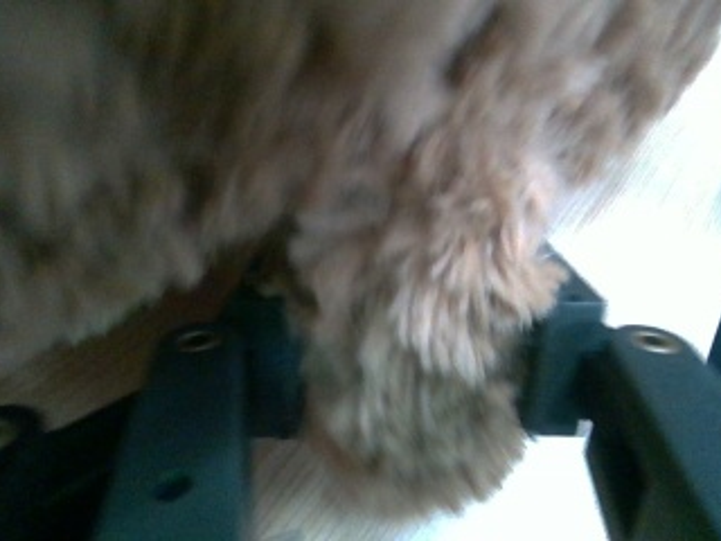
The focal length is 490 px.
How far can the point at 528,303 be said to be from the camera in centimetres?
7.9

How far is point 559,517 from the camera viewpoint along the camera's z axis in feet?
0.361

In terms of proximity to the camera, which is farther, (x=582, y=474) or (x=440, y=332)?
(x=582, y=474)

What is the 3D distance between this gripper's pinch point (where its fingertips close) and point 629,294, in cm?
10.0

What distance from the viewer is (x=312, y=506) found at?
88 millimetres

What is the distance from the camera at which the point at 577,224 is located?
0.165m

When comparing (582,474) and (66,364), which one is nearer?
(66,364)

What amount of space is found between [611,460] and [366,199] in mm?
54

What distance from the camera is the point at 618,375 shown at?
0.227 ft

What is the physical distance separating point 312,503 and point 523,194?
0.066m

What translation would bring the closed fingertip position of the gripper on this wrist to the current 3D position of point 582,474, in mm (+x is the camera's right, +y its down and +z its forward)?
(45, 52, 5)

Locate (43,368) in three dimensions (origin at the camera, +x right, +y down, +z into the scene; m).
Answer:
(-0.055, 0.017, 0.085)

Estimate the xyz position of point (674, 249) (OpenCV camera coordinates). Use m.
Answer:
(0.116, -0.008, 0.178)

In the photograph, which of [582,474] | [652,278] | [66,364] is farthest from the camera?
[652,278]

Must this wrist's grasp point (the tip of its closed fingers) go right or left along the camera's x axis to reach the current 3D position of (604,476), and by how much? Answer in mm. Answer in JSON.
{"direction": "right", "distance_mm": 31}

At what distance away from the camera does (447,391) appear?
0.264 feet

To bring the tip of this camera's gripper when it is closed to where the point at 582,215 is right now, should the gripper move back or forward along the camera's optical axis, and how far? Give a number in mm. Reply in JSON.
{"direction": "forward", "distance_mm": 60}

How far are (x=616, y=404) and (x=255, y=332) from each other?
0.055 m

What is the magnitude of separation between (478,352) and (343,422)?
0.025 metres

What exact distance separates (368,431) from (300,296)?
0.083 feet

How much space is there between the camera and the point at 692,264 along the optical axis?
0.178 meters

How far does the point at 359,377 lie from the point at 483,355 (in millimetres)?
21

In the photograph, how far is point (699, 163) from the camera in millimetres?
204

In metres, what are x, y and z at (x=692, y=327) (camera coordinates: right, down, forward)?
(0.114, 0.020, 0.165)

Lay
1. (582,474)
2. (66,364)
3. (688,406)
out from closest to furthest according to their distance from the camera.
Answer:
1. (688,406)
2. (66,364)
3. (582,474)

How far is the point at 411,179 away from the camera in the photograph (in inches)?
2.95
